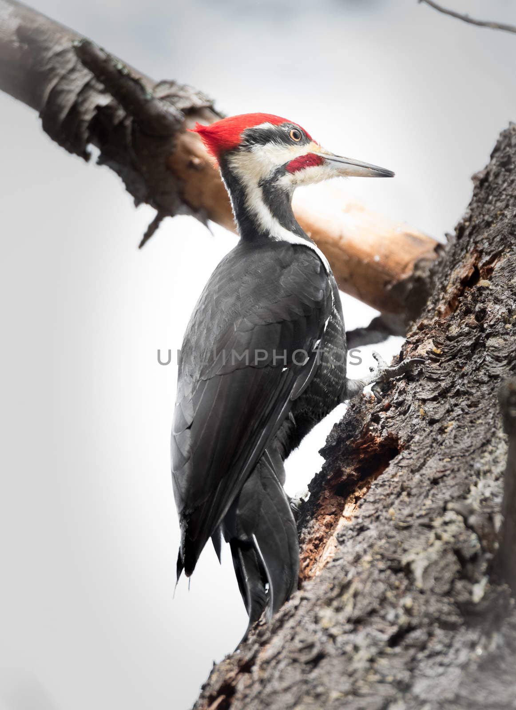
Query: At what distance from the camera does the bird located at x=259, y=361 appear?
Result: About 0.630 m
